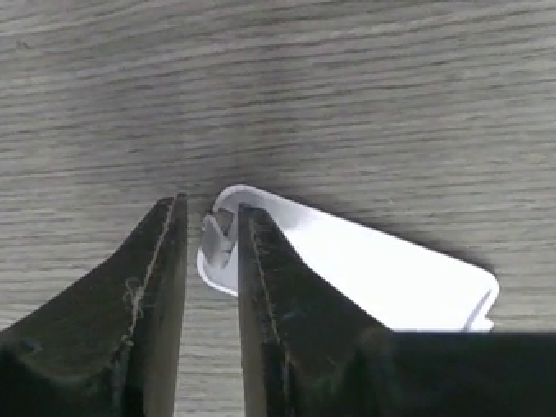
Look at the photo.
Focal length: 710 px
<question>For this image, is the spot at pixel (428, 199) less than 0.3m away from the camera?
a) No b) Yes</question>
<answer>b</answer>
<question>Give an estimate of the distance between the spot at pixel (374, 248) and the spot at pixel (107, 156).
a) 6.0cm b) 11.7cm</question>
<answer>a</answer>
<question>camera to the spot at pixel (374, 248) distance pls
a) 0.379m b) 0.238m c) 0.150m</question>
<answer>c</answer>
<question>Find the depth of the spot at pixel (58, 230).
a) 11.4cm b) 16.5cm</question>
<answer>b</answer>
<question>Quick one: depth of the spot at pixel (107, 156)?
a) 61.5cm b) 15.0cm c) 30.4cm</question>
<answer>b</answer>
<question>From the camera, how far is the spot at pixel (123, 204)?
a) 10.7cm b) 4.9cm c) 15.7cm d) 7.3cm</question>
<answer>c</answer>
